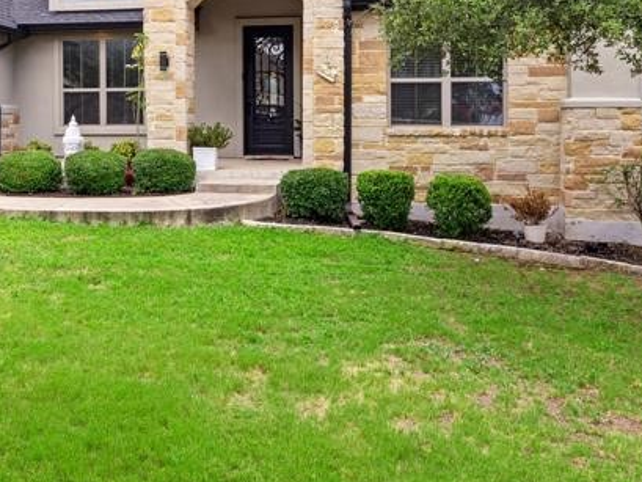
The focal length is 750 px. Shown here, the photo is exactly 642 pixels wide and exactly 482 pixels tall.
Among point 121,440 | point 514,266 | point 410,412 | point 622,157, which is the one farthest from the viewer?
point 622,157

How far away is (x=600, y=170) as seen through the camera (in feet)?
40.0

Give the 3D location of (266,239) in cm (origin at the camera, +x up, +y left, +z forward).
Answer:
(5, 73, 970)

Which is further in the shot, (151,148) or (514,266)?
(151,148)

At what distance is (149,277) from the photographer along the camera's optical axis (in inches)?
297

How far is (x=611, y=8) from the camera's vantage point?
6931mm

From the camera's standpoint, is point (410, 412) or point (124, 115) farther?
point (124, 115)

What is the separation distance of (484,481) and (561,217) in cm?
866

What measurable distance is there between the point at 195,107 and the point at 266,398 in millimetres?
9803

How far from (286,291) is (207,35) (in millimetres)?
8906

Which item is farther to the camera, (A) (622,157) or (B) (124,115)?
(B) (124,115)

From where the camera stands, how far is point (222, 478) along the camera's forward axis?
166 inches

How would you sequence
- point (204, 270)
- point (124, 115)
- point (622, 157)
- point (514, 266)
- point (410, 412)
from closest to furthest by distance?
point (410, 412) < point (204, 270) < point (514, 266) < point (622, 157) < point (124, 115)

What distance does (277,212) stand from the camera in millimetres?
11782

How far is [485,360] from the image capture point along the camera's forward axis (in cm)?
631

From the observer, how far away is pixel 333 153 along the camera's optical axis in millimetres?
12828

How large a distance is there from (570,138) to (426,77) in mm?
2530

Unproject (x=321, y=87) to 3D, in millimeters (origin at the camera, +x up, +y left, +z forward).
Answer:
(2635, 17, 12613)

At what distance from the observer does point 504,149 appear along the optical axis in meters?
12.9

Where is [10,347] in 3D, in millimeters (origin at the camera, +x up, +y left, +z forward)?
(-783, 2323, 5559)

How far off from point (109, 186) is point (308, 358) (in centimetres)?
686

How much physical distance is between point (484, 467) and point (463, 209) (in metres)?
6.80

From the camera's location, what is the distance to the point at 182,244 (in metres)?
9.04
